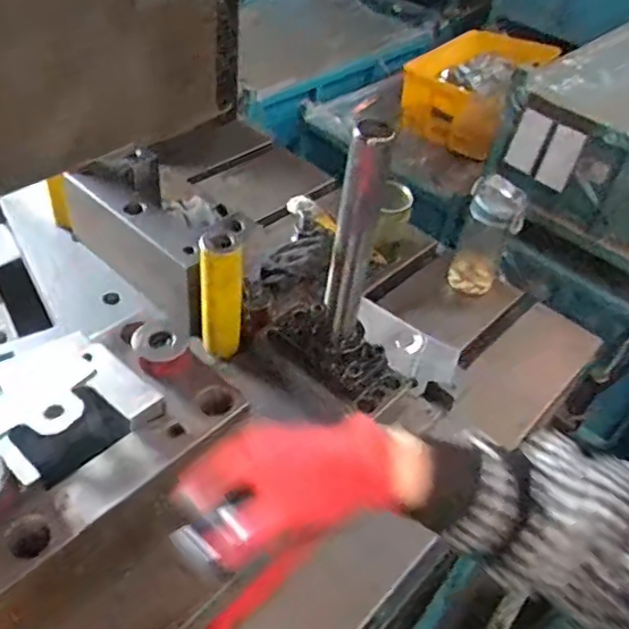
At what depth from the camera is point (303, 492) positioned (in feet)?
1.20

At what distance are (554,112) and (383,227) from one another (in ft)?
3.10

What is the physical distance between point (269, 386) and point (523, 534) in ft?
1.10

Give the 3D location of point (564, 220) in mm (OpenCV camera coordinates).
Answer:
(700, -262, 1760)

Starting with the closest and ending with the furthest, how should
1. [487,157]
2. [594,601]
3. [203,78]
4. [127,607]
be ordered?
[203,78] < [594,601] < [127,607] < [487,157]

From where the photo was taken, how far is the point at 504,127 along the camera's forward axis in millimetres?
1828

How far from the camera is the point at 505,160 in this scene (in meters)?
1.88

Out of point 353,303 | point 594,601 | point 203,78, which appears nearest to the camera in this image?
point 203,78

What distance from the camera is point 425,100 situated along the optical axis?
2.17m

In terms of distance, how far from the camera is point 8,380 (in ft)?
1.60

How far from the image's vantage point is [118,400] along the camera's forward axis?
0.47m

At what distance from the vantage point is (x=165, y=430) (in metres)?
0.47

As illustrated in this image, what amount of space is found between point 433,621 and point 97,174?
0.82 metres

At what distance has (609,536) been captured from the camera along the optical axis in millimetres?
363

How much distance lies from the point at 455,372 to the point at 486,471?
44.7cm

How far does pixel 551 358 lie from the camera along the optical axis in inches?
37.38

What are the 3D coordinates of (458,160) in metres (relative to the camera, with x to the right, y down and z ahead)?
(0.503, -0.538, 2.202)

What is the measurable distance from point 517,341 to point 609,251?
35.42 inches

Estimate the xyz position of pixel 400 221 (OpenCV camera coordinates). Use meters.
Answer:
(0.129, -0.139, 0.944)

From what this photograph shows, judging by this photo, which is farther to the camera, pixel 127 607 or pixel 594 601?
pixel 127 607

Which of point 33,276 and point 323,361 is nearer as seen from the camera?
point 323,361

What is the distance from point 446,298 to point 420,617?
20.07 inches

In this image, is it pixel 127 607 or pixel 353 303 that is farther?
pixel 353 303
